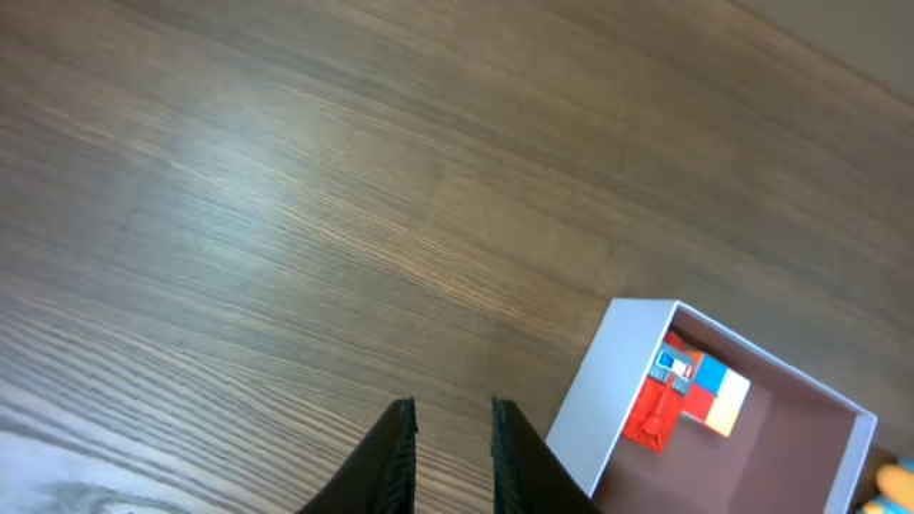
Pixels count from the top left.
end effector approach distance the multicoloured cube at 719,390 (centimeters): 21
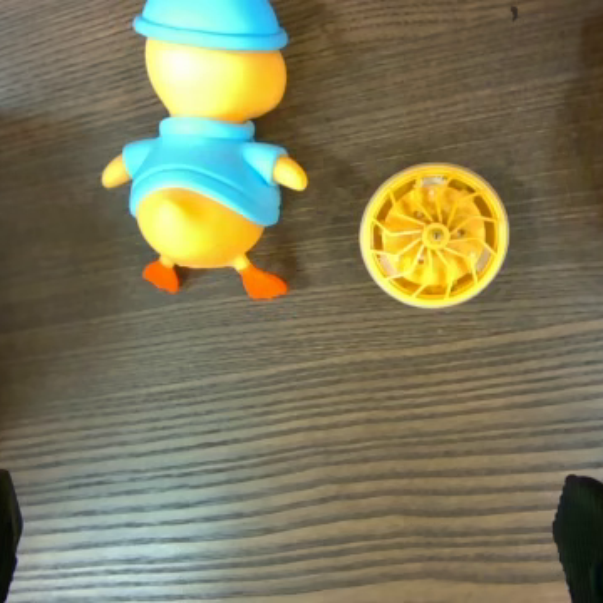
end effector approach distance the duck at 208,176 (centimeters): 12
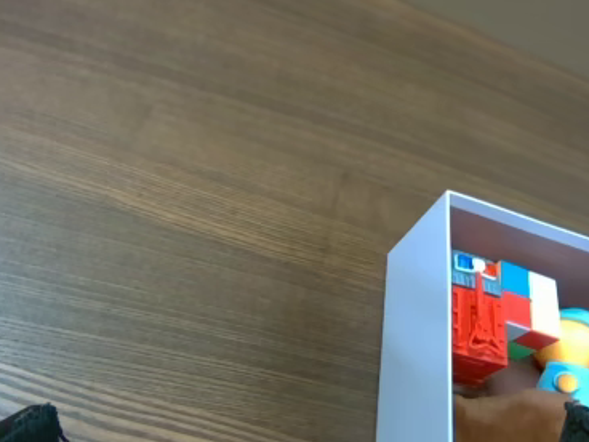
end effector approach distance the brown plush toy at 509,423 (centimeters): 16
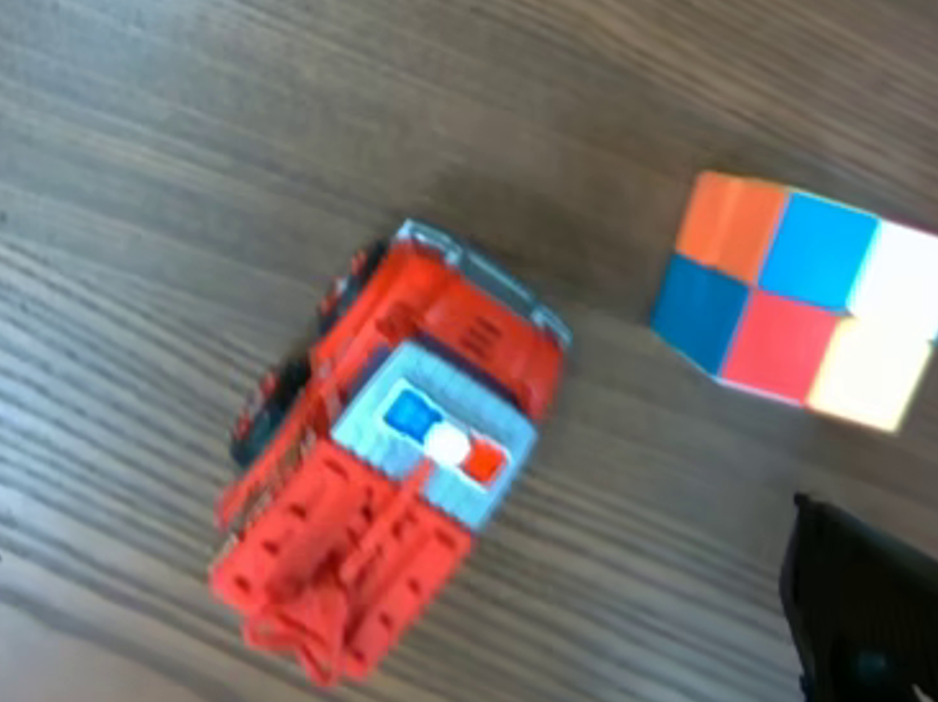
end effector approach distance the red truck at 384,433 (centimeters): 7
